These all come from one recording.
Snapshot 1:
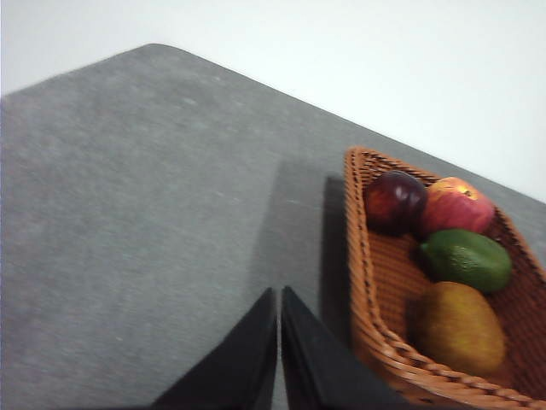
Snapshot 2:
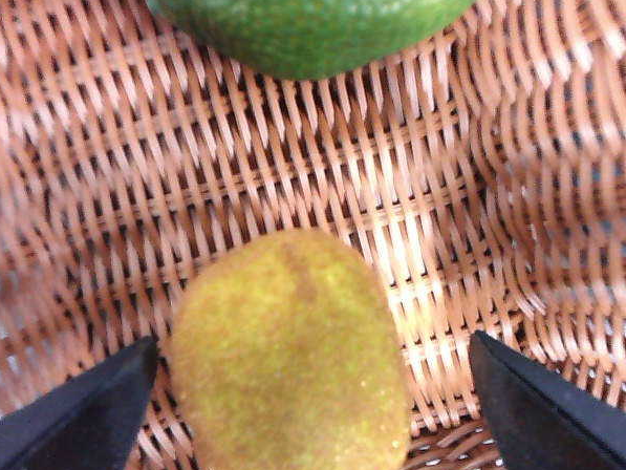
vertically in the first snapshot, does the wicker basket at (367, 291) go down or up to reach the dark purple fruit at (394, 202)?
up
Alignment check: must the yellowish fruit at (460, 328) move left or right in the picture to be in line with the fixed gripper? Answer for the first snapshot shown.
left
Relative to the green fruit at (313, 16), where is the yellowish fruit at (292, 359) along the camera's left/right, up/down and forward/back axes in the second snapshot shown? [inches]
0.2 inches left, 2.9 inches down and 0.2 inches back
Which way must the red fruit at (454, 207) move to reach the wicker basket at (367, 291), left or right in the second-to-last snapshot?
left
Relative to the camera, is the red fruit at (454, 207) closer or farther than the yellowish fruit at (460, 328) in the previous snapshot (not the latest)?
farther
